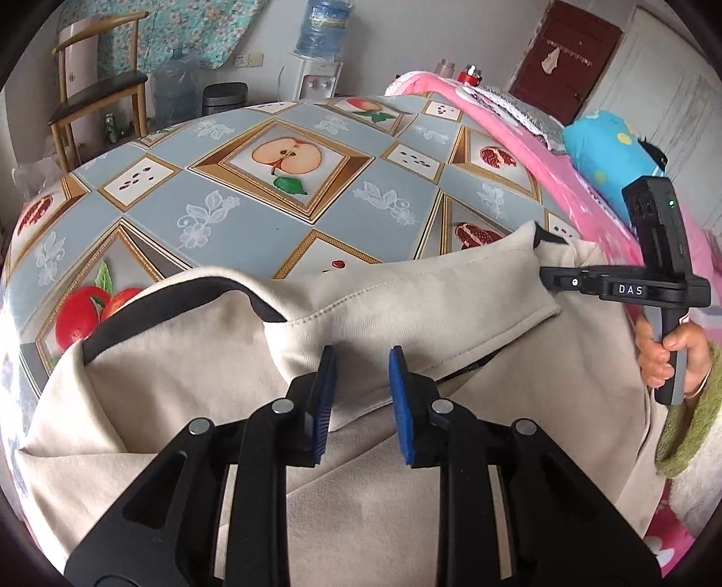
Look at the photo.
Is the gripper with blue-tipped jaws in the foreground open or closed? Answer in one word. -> Open
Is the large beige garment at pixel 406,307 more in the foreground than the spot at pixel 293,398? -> Nope
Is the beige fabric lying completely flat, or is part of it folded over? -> Part of the beige fabric is folded over.
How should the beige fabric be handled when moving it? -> Grip an edge and lift gently.
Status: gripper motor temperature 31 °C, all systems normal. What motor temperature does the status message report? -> 31 °C
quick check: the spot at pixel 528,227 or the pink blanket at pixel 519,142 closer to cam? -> In the depth comparison of the spot at pixel 528,227 and the pink blanket at pixel 519,142, the closer one is the spot at pixel 528,227.
